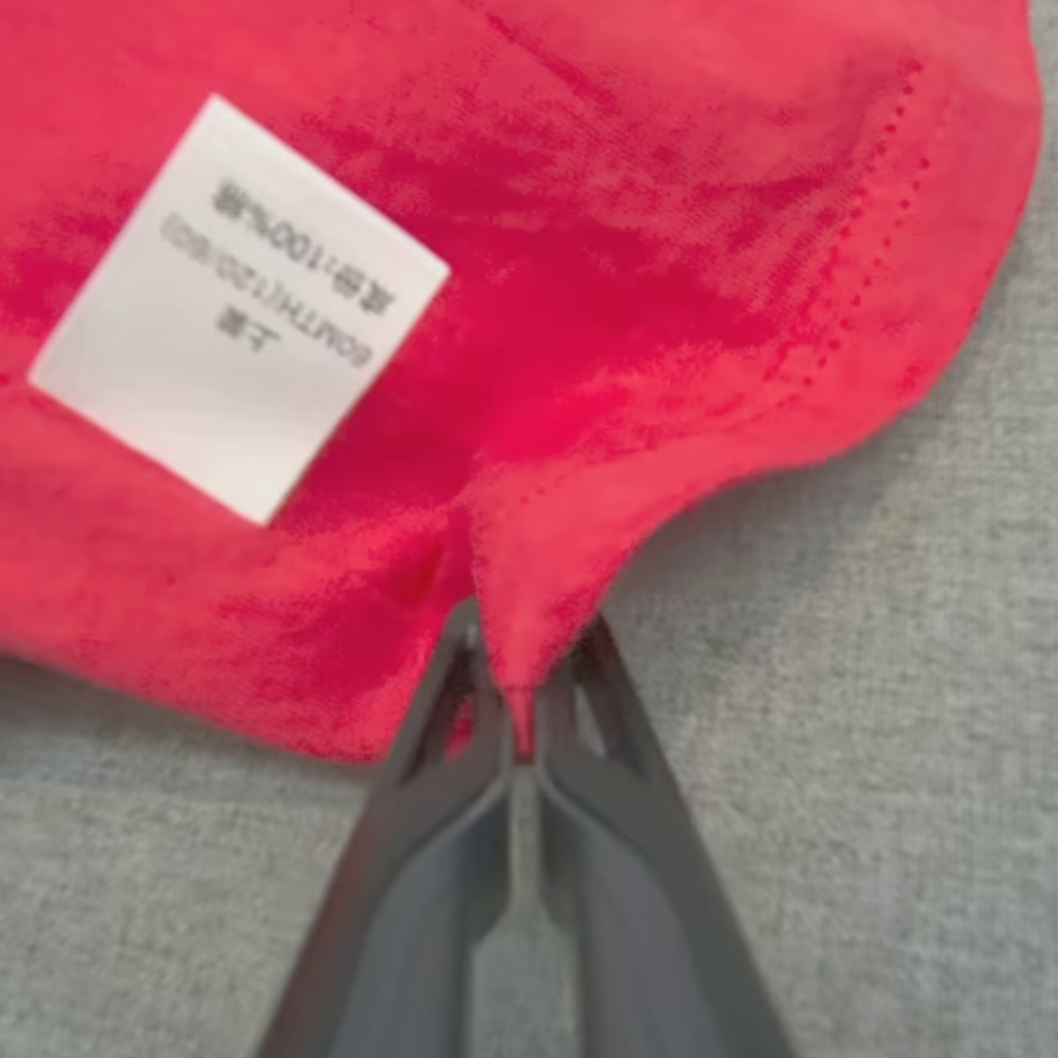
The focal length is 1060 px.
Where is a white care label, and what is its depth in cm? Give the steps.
Position in the image: (260, 288)
Endpoints: (148, 457), (333, 179)
Apparent size = sqrt((333 - 148)^2 + (457 - 179)^2) = 334 px
True size: about 3.2 cm
Depth = focal length * true size / apparent size = 1060 * 3.2 / 334 = 10.2 cm
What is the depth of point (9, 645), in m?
0.099
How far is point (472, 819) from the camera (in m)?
0.074
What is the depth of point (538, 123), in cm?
10.6
